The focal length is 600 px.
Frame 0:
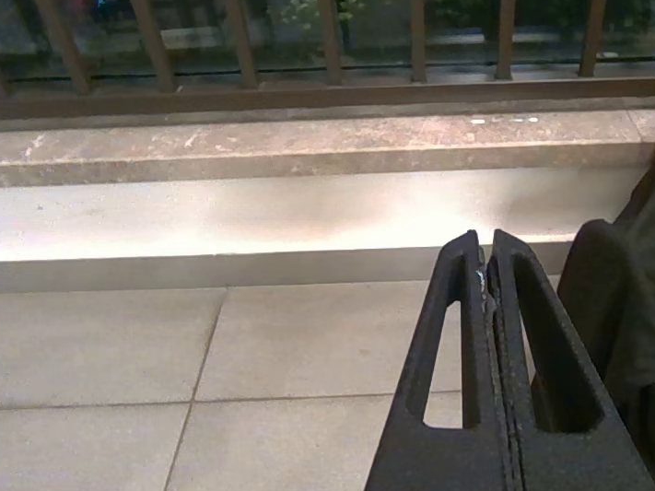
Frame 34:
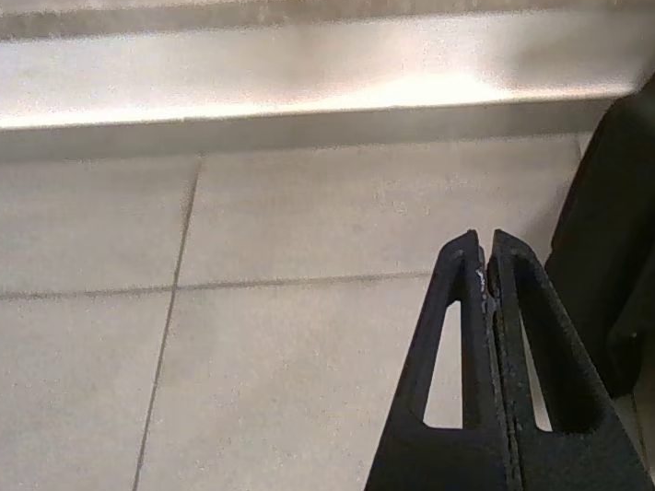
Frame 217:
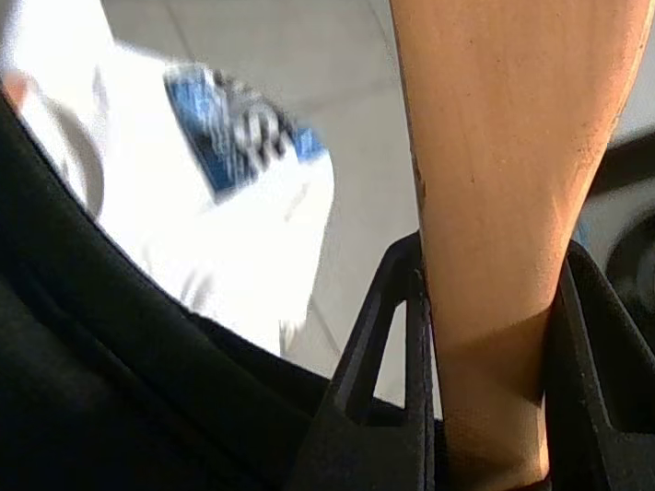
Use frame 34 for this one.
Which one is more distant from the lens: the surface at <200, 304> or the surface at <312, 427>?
the surface at <200, 304>
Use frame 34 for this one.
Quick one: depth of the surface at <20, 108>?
100.5 cm
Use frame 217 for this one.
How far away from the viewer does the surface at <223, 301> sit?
63.6 cm
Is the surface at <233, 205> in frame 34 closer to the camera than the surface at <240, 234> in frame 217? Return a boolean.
false
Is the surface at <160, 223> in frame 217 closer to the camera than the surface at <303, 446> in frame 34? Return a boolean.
true
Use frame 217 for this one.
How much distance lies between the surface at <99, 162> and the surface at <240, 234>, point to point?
15.0 cm
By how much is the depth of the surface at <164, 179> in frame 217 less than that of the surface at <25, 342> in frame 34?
27.2 cm
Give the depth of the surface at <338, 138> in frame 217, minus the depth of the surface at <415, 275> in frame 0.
27.9 cm
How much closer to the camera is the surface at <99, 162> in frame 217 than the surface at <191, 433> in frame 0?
31.4 cm
